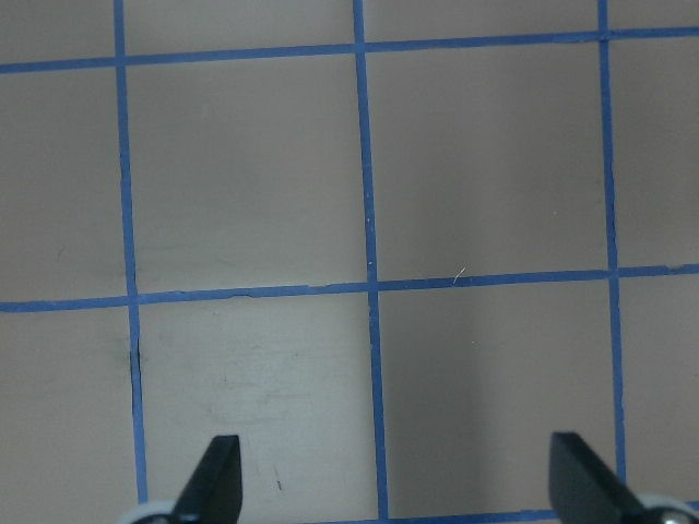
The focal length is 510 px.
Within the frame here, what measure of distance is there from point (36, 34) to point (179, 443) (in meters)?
0.438

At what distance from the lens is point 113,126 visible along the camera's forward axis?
508mm

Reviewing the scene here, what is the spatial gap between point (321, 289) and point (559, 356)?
24.8 centimetres

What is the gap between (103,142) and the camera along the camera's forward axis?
1.666 feet

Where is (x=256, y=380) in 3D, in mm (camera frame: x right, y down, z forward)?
(-99, 120, 509)

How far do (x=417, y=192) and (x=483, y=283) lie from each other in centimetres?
11.2

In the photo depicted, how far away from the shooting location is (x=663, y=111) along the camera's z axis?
50.6cm

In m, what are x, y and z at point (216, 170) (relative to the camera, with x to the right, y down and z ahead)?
(-0.138, -0.091, 0.508)

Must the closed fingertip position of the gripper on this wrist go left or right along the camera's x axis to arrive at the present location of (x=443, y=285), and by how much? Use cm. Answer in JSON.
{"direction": "right", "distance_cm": 7.8}

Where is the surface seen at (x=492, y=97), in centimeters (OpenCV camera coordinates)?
(13.8, -16.4, 50.7)

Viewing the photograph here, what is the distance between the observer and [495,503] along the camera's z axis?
507 millimetres

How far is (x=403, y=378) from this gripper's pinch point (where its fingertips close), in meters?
0.354

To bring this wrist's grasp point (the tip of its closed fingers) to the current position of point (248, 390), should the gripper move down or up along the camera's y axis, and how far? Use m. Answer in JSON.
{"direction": "down", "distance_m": 0.072}

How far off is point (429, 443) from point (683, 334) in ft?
0.911

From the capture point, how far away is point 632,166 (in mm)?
506

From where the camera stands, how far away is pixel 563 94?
1.661 ft

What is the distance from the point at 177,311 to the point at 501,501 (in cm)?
37.8

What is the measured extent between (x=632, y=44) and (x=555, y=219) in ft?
0.635

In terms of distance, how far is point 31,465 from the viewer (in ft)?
1.669

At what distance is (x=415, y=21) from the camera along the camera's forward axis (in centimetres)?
50.6

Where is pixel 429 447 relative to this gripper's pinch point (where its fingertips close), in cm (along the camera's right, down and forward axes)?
(6.4, 12.8, 34.7)

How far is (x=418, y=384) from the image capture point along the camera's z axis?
0.507m
